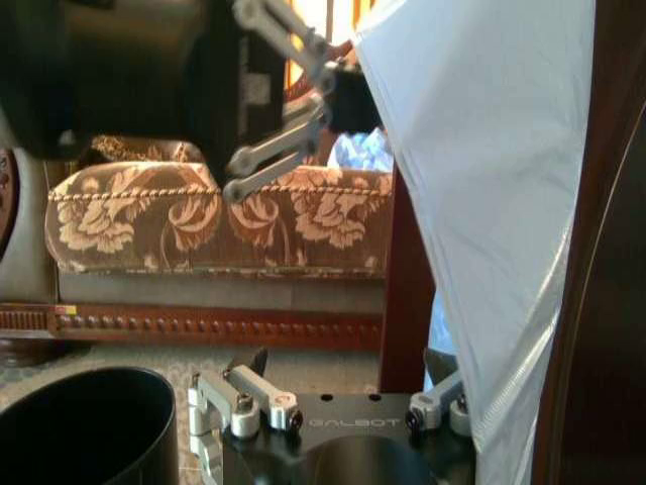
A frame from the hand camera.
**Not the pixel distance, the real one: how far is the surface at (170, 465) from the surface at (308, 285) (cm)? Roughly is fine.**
58 centimetres.

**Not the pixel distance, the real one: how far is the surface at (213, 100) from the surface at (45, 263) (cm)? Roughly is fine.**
105 centimetres.

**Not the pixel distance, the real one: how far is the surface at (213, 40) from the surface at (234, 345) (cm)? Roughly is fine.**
91 centimetres.

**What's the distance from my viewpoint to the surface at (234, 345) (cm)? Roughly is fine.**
99 centimetres.

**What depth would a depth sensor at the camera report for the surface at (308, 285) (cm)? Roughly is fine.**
97 centimetres.

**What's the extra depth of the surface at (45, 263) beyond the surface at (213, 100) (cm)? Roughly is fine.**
75 centimetres.

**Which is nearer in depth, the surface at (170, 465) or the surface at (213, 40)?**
The surface at (213, 40).

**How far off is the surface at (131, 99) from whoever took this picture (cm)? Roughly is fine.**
15 centimetres.

